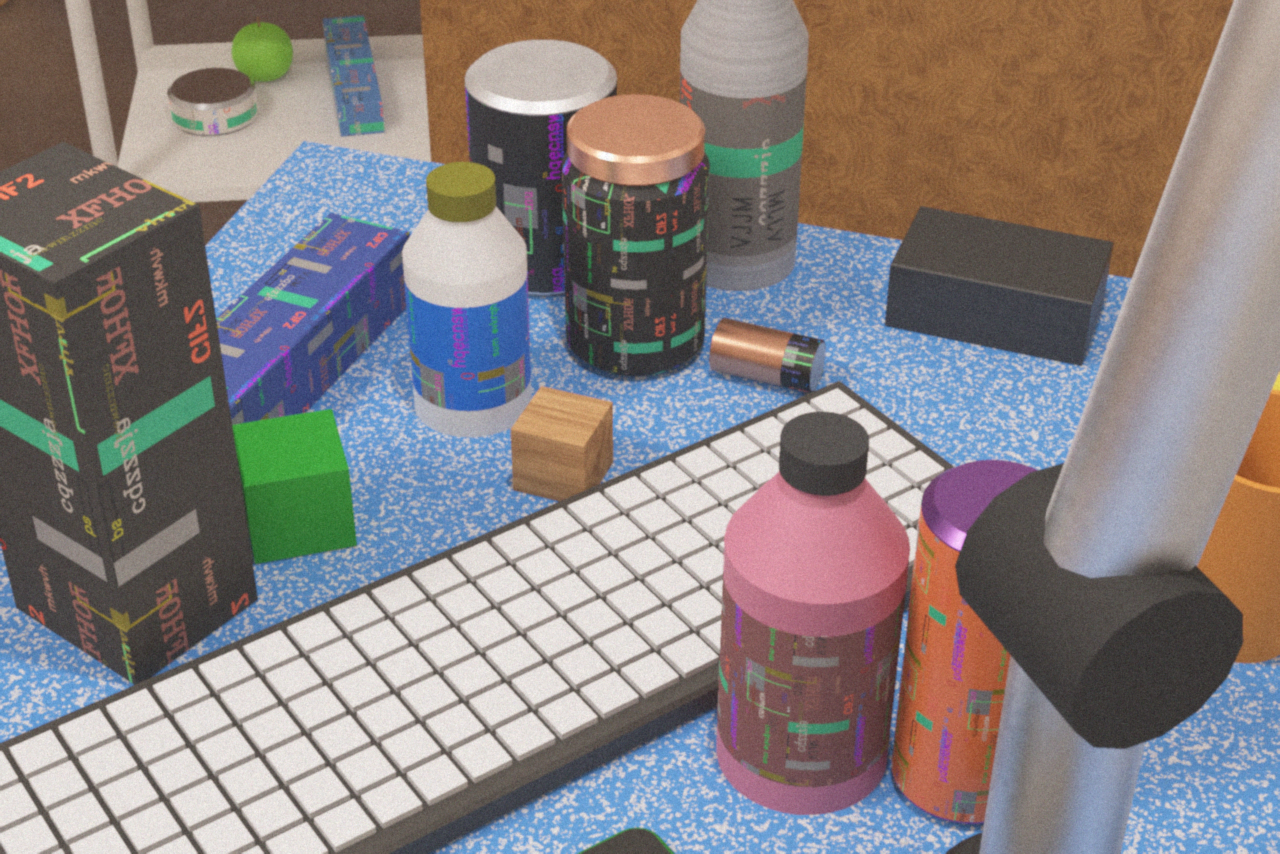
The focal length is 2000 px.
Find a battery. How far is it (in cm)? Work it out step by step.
Location: (767, 355)
Edges: (711, 342), (822, 367)
Size in the image = √((822 − 711)² + (367 − 342)²) = 114 px
True size ≈ 5.4 cm
Depth = focal length × true size ÷ size in the image = 2000 × 5.4 ÷ 114 = 94.7 cm
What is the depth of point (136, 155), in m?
1.904
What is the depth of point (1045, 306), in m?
0.952
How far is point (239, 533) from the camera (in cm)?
80.1
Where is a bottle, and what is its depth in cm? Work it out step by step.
Location: (811, 625)
Edges: (721, 608), (902, 617)
Size in the image = √((902 − 721)² + (617 − 608)²) = 181 px
True size ≈ 6.4 cm
Depth = focal length × true size ÷ size in the image = 2000 × 6.4 ÷ 181 = 70.7 cm
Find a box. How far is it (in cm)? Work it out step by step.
Location: (114, 416)
Edges: (65, 143), (145, 679)
Size in the image = √((145 − 65)² + (679 − 143)²) = 542 px
True size ≈ 21.0 cm
Depth = focal length × true size ÷ size in the image = 2000 × 21.0 ÷ 542 = 77.5 cm
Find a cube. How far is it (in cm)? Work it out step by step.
Location: (561, 444)
Edges: (549, 498), (573, 393)
Size in the image = √((573 − 549)² + (498 − 393)²) = 108 px
True size ≈ 4.7 cm
Depth = focal length × true size ÷ size in the image = 2000 × 4.7 ÷ 108 = 87.0 cm
